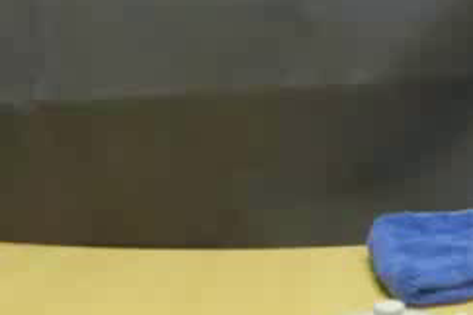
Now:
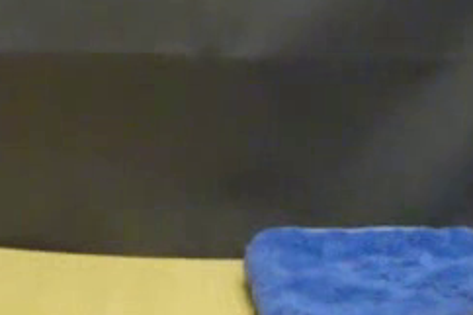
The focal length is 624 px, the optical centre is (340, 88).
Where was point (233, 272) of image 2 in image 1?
[360, 252]
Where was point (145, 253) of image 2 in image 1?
[293, 242]
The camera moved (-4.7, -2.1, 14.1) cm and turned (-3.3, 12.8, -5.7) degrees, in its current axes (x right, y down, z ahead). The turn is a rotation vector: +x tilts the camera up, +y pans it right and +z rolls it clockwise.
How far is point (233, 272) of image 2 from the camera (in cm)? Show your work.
Same point in image 1: (360, 252)
Lens distortion: too large to triangulate
Estimated depth ≈ 50.0 cm
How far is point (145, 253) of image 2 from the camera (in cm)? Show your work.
Same point in image 1: (293, 242)
Lens distortion: too large to triangulate
Estimated depth ≈ 50.8 cm
